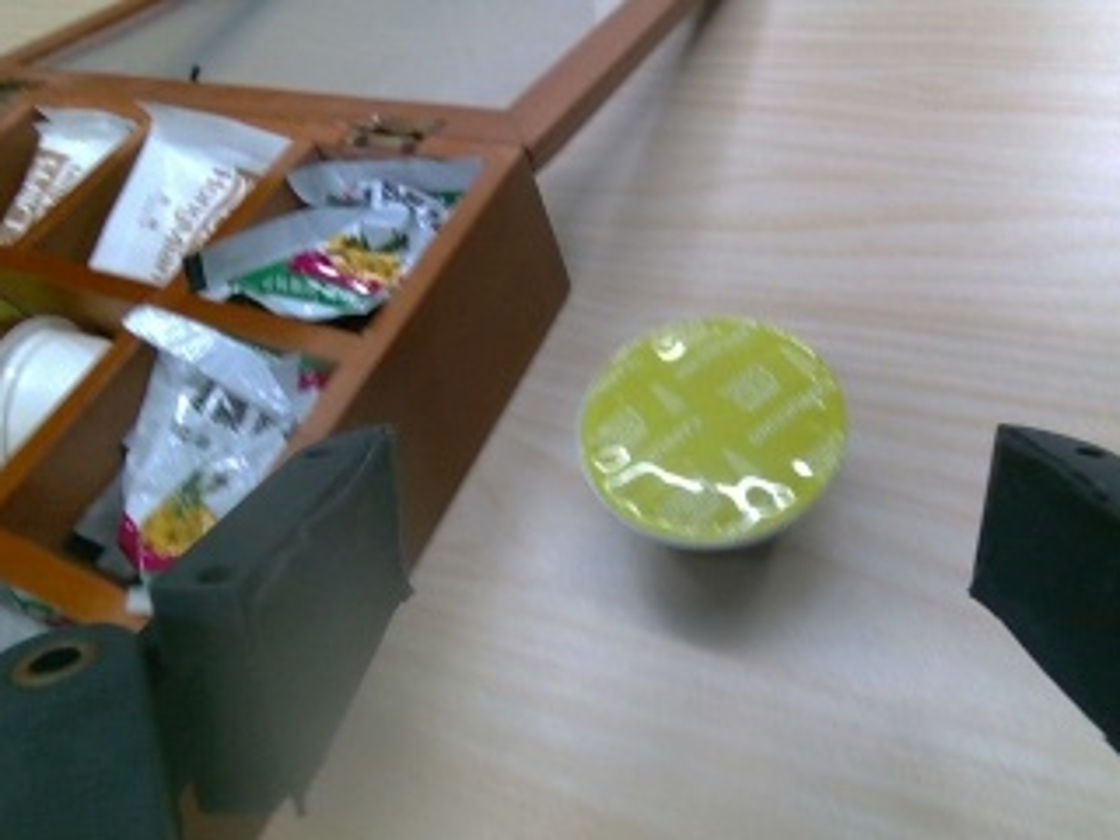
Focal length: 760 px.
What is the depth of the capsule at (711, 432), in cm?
15.7
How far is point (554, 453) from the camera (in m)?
0.20
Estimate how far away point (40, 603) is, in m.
0.15
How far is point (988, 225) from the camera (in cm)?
21.0
